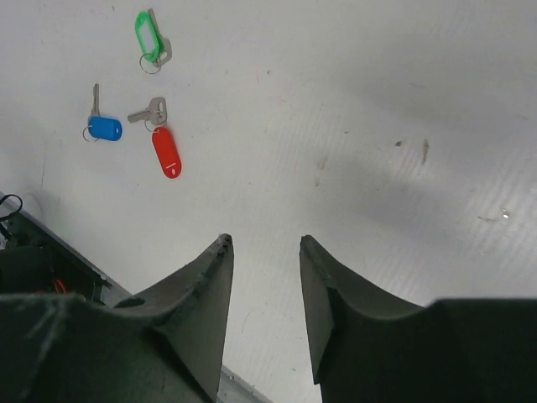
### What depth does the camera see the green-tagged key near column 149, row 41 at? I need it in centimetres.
30.0 centimetres

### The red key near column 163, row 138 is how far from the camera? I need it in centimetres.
29.6 centimetres

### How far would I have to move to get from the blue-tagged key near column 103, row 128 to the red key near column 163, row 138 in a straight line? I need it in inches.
3.5 inches

